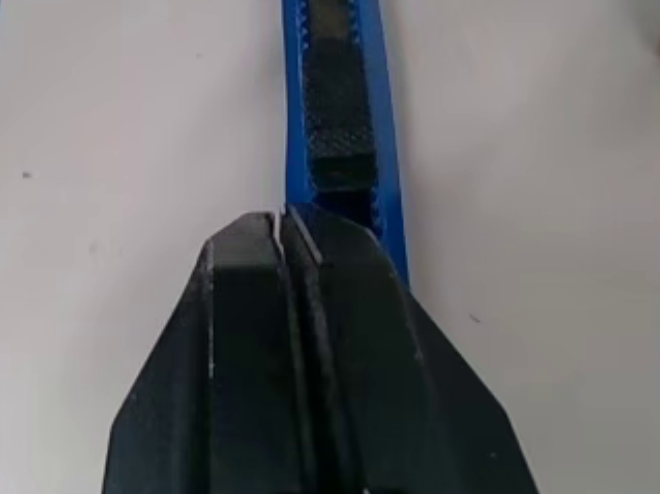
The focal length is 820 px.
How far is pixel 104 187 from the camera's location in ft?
0.409

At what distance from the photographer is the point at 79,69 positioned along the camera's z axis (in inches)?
5.31

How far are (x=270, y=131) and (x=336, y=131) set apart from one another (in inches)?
0.70

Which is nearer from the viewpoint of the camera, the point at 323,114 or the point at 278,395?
the point at 278,395

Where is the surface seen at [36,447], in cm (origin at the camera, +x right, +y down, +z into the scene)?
(-3.9, 2.7, 10.8)

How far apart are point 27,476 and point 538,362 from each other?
68 millimetres

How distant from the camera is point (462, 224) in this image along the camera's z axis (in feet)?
0.389

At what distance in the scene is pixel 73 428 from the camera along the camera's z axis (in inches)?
4.30

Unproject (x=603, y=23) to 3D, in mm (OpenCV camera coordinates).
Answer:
(43, -36, 131)

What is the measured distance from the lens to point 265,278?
0.242 feet

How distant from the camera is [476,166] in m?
0.122

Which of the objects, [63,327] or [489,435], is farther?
[63,327]

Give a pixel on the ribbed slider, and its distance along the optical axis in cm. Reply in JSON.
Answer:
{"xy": [336, 98], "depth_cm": 11.5}

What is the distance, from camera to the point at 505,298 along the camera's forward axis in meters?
0.114

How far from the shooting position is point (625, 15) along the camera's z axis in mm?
132

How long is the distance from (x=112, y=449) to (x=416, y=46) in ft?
0.290

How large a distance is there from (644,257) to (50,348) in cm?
8.3
